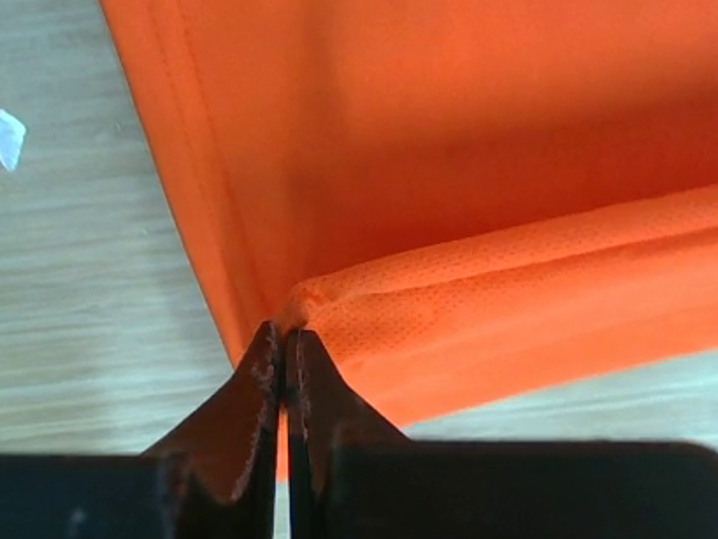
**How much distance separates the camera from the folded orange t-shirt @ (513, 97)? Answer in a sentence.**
In this image, the depth of the folded orange t-shirt @ (513, 97) is roughly 18.2 centimeters.

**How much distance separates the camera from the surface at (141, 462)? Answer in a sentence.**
In this image, the depth of the surface at (141, 462) is roughly 3.3 centimeters.

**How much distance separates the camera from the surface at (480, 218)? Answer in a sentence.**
In this image, the depth of the surface at (480, 218) is roughly 20.0 centimeters.

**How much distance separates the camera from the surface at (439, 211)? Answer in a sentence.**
In this image, the depth of the surface at (439, 211) is roughly 19.6 centimeters.

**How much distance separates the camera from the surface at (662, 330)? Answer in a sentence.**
In this image, the depth of the surface at (662, 330) is roughly 22.7 centimeters.

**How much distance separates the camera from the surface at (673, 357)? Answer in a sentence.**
In this image, the depth of the surface at (673, 357) is roughly 23.7 centimeters.

